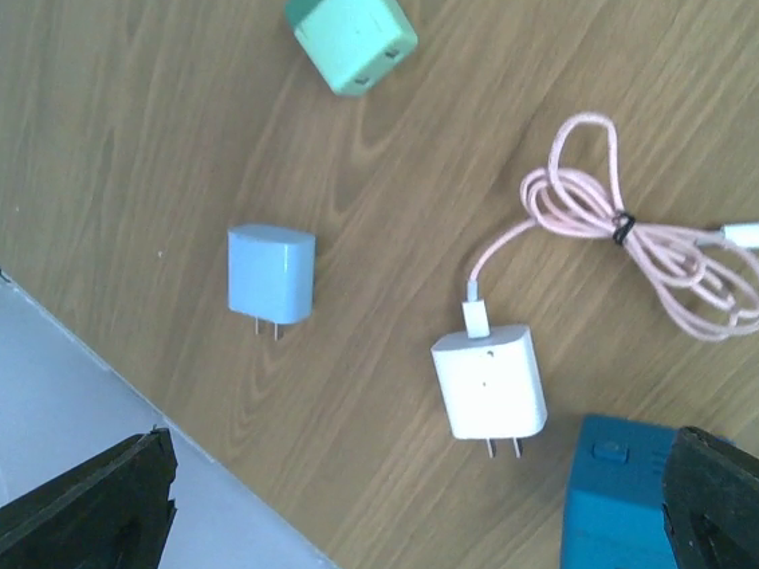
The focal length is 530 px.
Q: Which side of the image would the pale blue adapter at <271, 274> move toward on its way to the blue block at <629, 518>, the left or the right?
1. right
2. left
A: 1
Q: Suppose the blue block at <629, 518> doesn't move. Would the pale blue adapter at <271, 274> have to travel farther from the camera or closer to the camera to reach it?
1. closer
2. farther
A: 1
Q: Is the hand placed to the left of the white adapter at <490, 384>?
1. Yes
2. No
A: 1
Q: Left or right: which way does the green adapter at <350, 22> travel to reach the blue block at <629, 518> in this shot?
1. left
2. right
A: 2
